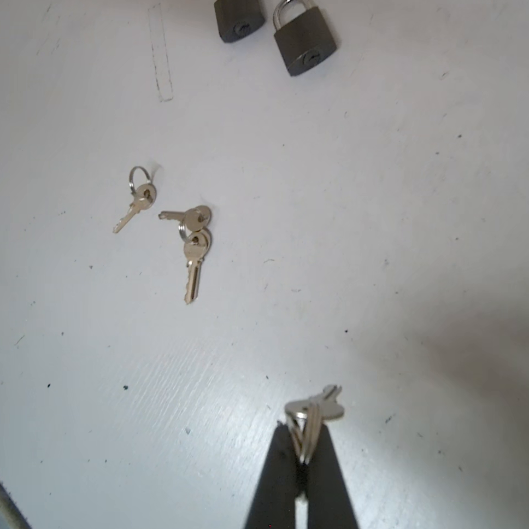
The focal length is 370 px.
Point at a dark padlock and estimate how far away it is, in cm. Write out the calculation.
Position in the image: (306, 42)
Opposite edges: (277, 43), (324, 20)
Apparent size = √((324 − 277)² + (43 − 20)²) = 52 px
Physical size ≈ 3.1 cm
Distance from the camera = focal length × physical size / apparent size = 370 × 3.1 / 52 = 22.1 cm
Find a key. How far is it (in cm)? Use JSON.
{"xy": [145, 193], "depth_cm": 24.8}
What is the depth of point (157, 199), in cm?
24.5
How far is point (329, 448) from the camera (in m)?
0.083
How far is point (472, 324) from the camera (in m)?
0.163
